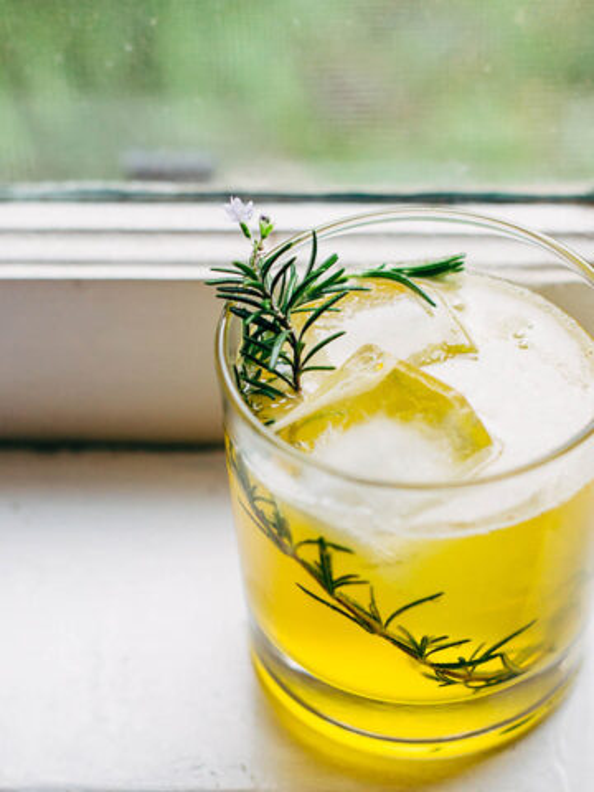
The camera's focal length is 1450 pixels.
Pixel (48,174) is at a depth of 41.6 cm.
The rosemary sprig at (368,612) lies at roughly 31.4 cm from the camera.
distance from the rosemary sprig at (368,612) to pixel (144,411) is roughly 13.6 cm
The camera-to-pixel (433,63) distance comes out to 39.4 cm.
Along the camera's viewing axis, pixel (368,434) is 31.5 cm out.
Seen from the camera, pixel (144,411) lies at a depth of 42.8 cm.
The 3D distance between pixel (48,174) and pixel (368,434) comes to 15.1 cm.
